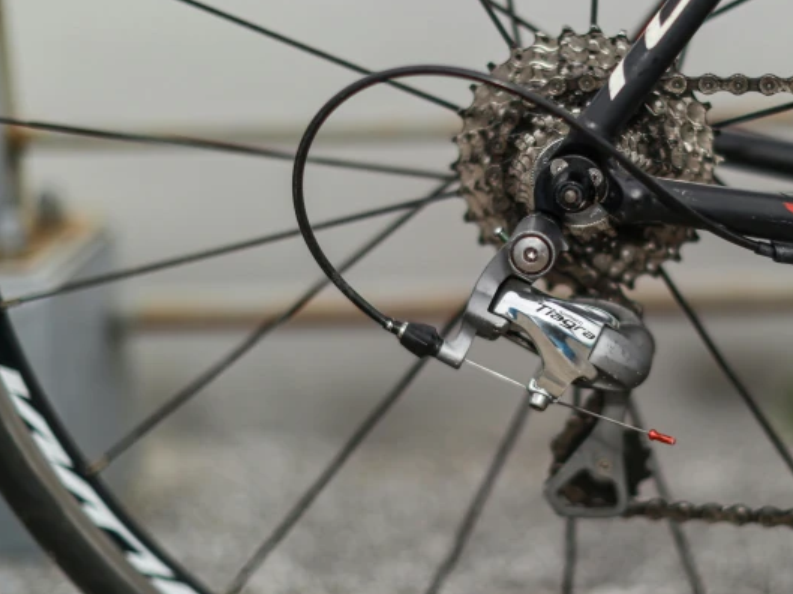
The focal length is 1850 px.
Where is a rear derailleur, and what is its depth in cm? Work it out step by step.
Position in the image: (565, 365)
Opposite edges: (511, 236), (625, 506)
Apparent size = √((625 − 511)² + (506 − 236)²) = 293 px
Physical size ≈ 11.5 cm
Depth = focal length × physical size / apparent size = 1850 × 11.5 / 293 = 72.6 cm
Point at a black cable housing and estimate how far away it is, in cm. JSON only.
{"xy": [531, 96], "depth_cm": 69.4}
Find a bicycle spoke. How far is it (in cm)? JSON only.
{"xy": [218, 14], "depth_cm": 84.5}
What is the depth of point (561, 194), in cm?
72.5
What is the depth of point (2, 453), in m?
0.774
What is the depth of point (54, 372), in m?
1.064
